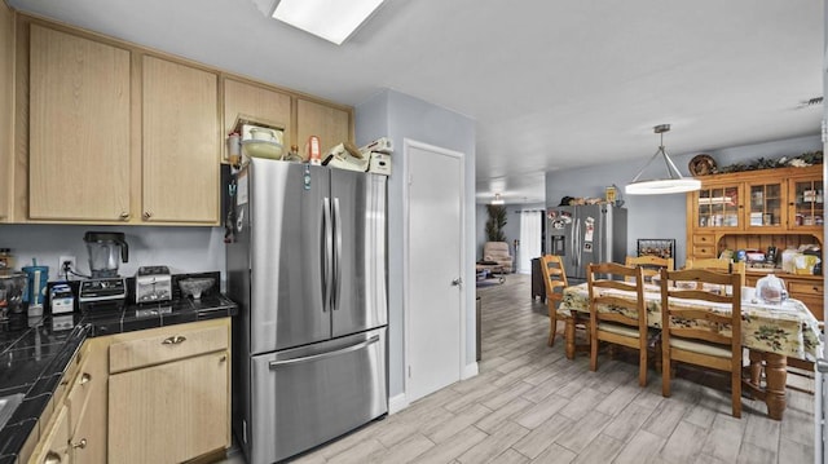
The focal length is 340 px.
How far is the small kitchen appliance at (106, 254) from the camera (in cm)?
202.1
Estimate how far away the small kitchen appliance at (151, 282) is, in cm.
202.3
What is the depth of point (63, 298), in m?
1.780
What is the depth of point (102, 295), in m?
1.857
